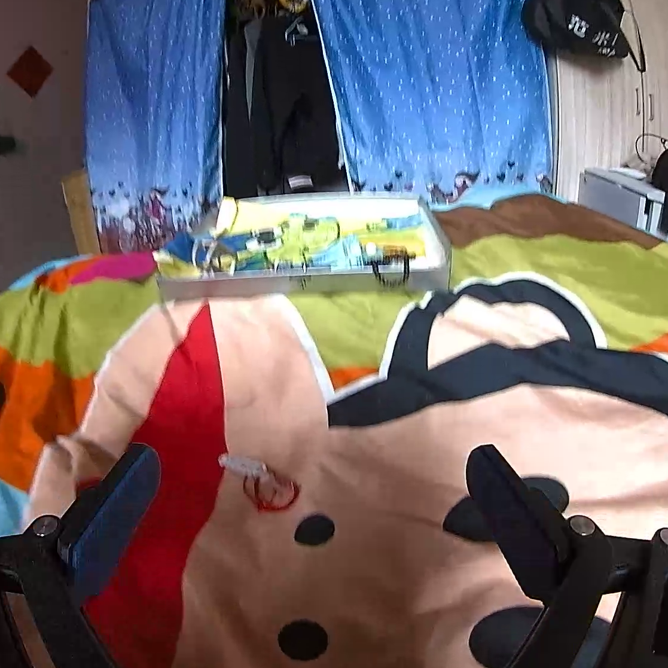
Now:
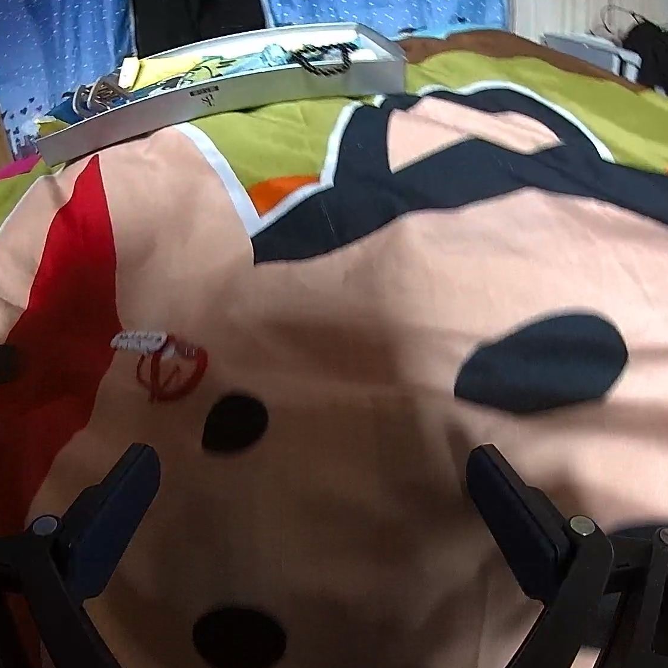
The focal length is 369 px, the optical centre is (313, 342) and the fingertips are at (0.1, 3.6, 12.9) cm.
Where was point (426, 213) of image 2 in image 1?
[445, 404]
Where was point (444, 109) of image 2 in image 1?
[475, 310]
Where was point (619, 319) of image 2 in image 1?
[569, 481]
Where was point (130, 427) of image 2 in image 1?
[243, 525]
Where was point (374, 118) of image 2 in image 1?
[421, 319]
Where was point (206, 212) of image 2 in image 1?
[295, 379]
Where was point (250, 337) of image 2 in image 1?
[322, 477]
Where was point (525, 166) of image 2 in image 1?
[525, 364]
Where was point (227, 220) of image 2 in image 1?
[311, 389]
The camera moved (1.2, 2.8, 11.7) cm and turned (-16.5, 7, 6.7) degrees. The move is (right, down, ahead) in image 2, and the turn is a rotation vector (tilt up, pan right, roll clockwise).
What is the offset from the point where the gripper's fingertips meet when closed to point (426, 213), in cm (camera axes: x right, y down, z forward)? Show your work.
Same point in image 1: (445, 404)
Lens distortion: too large to triangulate
Estimated depth ~ 20.1 cm
Right of the camera ~ 6.7 cm
Down from the camera ~ -7.6 cm
Offset = (right, down, depth) - fingertips = (6.7, -7.6, 20.1) - (0.1, 3.6, 12.9) = (6.6, -11.2, 7.2) cm
If I closed now, would that point be between the fingertips? no
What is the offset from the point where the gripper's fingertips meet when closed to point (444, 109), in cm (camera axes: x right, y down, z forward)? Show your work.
Same point in image 1: (475, 310)
Lens distortion: too large to triangulate
Estimated depth ~ 22.9 cm
Right of the camera ~ 10.1 cm
Down from the camera ~ -17.9 cm
Offset = (right, down, depth) - fingertips = (10.1, -17.9, 22.9) - (0.1, 3.6, 12.9) = (10.0, -21.5, 10.0) cm
If I closed now, would that point be between the fingertips? no
